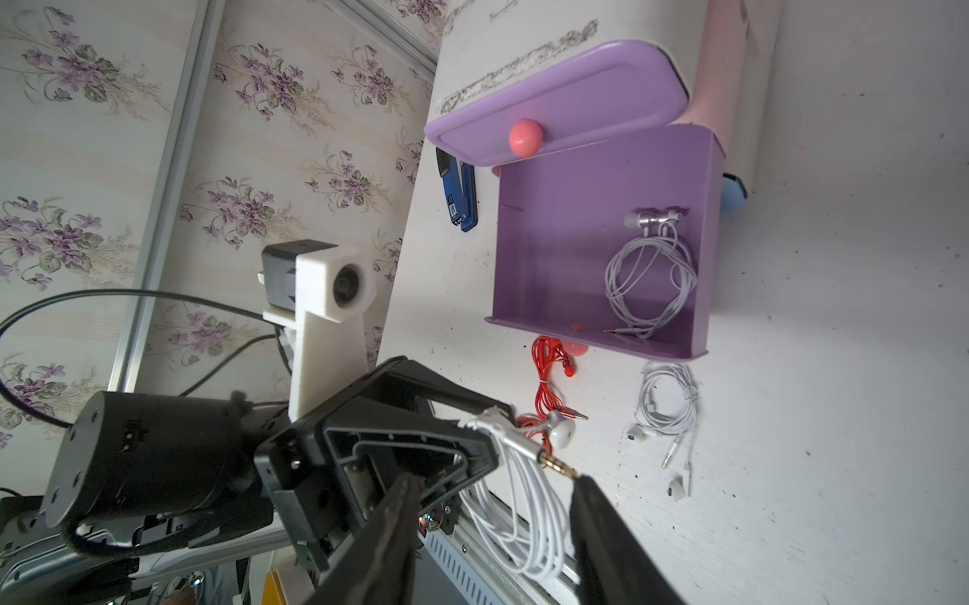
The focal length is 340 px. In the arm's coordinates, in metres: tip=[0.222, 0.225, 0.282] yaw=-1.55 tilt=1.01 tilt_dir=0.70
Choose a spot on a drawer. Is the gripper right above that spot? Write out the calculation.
Drawer: at (550, 251)
Spot straight below the gripper: (725, 431)
Gap right in the image ~ -0.116 m
Gap up in the image ~ 0.163 m
Image right, in the arm's axes = (cos(yaw), sin(yaw)) = (cos(-1.55), sin(-1.55)) = (0.021, -1.000)
Image up, in the arm's axes = (-sin(yaw), cos(yaw)) = (1.000, 0.021)
Move = gap right * image right + gap up * image up = -0.116 * (0.021, -1.000) + 0.163 * (1.000, 0.021) = (0.161, 0.119) m
New position = tip + move = (0.222, 0.225) + (0.161, 0.119) = (0.383, 0.344) m
Length of the move = sqrt(0.161**2 + 0.119**2) = 0.200 m
Lined up (within 0.02 m)? 0.200 >= 0.02, so no
